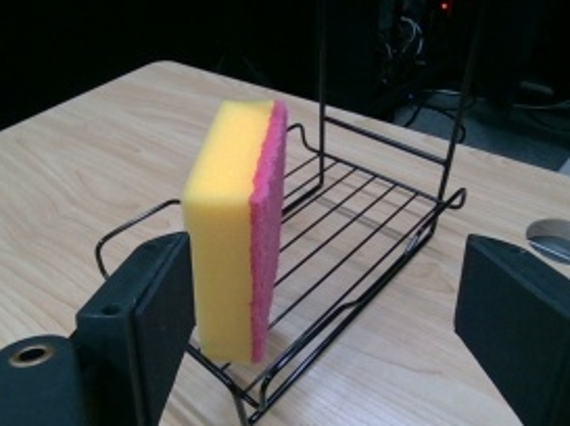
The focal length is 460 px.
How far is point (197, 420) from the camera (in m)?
0.246
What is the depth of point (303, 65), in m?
1.515
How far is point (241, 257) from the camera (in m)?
0.167
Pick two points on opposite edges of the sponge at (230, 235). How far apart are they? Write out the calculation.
Actual span ≈ 11.7 cm
Endpoints: (223, 359), (238, 103)
Span in pixels = √((238 − 223)² + (359 − 103)²) = 256 px
